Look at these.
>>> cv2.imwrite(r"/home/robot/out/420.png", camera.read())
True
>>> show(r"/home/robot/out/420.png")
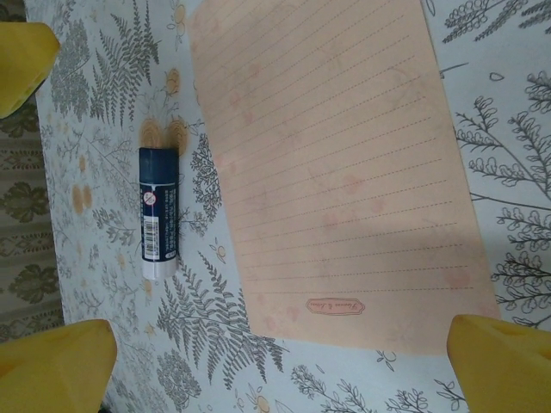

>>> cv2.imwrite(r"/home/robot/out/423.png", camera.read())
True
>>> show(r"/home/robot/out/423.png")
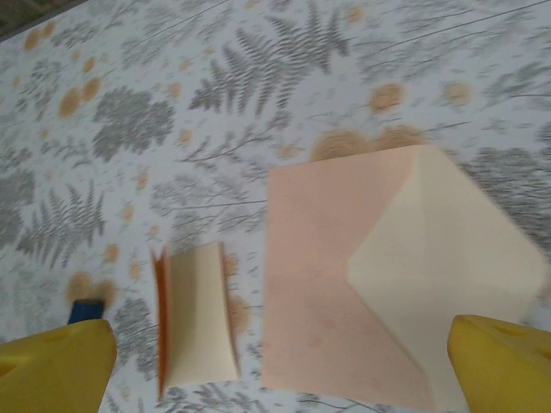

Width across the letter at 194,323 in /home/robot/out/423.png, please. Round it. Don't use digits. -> five centimetres
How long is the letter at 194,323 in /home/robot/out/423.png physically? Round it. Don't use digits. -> eleven centimetres
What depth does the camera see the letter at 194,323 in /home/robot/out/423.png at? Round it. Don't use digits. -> twenty-seven centimetres
